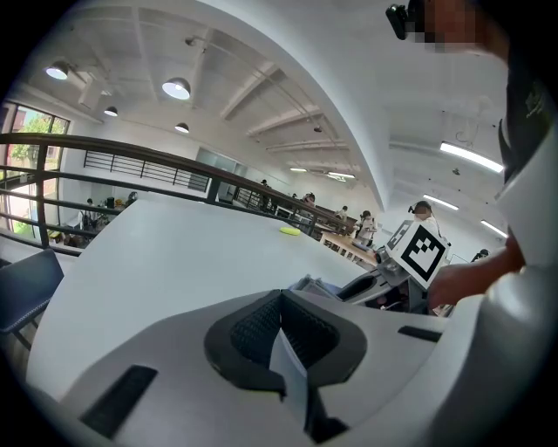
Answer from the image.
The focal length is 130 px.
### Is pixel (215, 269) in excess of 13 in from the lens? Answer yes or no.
no

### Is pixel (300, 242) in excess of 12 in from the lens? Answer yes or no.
yes

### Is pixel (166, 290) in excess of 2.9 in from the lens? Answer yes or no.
yes

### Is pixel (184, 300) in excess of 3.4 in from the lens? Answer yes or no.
yes

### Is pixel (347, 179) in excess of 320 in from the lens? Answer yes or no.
no

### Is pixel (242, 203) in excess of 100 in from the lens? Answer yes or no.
yes

